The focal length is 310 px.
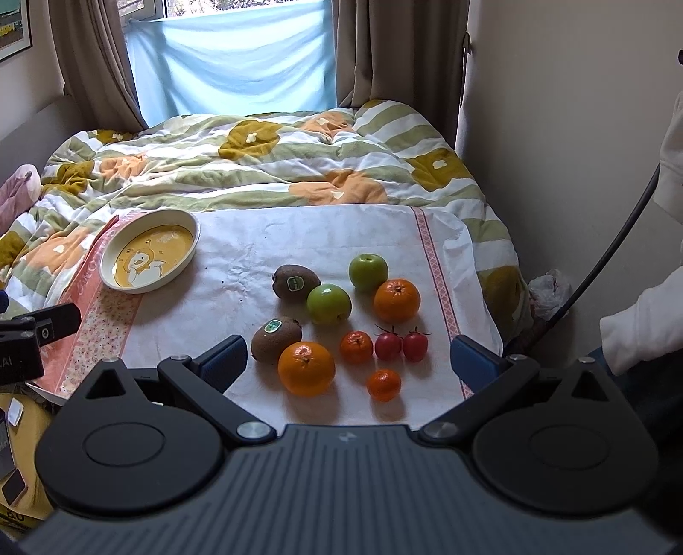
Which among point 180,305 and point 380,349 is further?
point 180,305

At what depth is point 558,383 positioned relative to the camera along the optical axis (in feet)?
0.235

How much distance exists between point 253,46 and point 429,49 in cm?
88.3

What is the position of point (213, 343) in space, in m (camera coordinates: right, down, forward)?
(-0.172, 0.105, 0.383)

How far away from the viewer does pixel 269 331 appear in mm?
355

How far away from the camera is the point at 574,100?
0.630 meters

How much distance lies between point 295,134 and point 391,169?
379mm

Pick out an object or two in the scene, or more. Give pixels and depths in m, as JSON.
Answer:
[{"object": "plate", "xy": [106, 265], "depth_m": 0.443}, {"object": "large orange", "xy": [305, 368], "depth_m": 0.313}, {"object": "white cloth", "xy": [264, 252], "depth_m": 0.500}, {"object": "kiwi", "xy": [275, 345], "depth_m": 0.350}, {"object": "quilt", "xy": [255, 167], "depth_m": 1.024}]

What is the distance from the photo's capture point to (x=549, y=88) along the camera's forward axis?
28.58 inches

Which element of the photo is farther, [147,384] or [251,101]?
[251,101]

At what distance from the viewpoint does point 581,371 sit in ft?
0.232

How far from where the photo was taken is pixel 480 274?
71.3 cm

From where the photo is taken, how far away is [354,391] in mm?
345

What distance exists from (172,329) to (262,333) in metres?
0.150

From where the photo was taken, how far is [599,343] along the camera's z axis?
60.6 cm

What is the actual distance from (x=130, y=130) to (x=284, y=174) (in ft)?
3.916

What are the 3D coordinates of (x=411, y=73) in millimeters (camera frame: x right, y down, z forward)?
(305, -866, 1247)

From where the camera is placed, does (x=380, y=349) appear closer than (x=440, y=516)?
No
